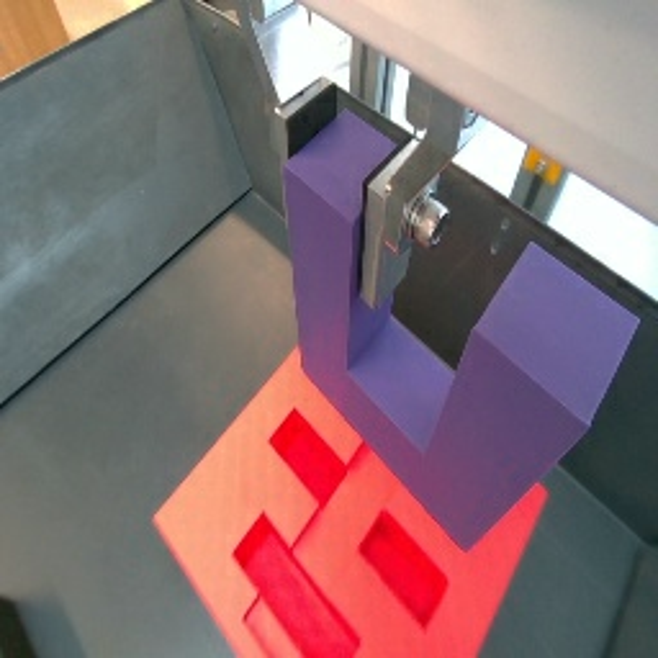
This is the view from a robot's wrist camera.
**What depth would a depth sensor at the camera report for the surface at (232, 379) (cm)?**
Approximately 43.8 cm.

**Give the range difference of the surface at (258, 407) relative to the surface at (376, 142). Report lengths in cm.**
Approximately 23.1 cm.

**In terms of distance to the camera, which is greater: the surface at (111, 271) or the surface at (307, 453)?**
The surface at (111, 271).

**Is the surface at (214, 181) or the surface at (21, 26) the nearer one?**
The surface at (214, 181).

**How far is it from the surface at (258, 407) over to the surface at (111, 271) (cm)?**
Approximately 24.6 cm.

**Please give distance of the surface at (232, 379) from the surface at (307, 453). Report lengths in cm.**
Approximately 10.9 cm.

